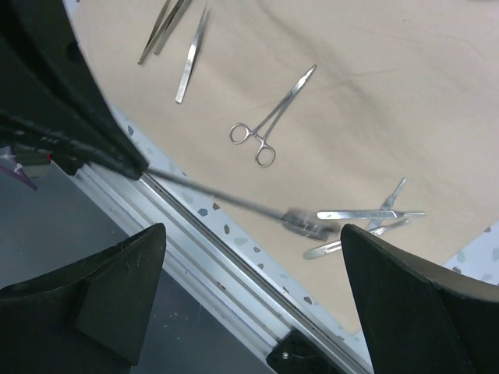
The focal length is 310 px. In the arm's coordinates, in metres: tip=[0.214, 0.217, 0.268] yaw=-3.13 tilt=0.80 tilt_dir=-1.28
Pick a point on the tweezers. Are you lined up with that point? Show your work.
Tweezers: at (196, 43)
Going straight down, the gripper lands at: (310, 184)
Offset right in the picture ≈ -0.150 m
Offset up in the picture ≈ 0.186 m
Picture right, in the arm's axes = (cos(yaw), sin(yaw)) = (cos(-3.13), sin(-3.13)) = (-1.000, -0.012)
Picture up, in the arm's axes = (-sin(yaw), cos(yaw)) = (0.012, -1.000)
Move = offset right × picture right + offset up × picture up = -0.150 × (-1.000, -0.012) + 0.186 × (0.012, -1.000) = (0.152, -0.184) m
Target = tip + move = (0.214, 0.217) + (0.152, -0.184) = (0.366, 0.033) m
Distance to move = √(0.152² + (-0.184)²) = 0.239 m
Lined up (within 0.02 m)? 0.239 ≥ 0.02, so no
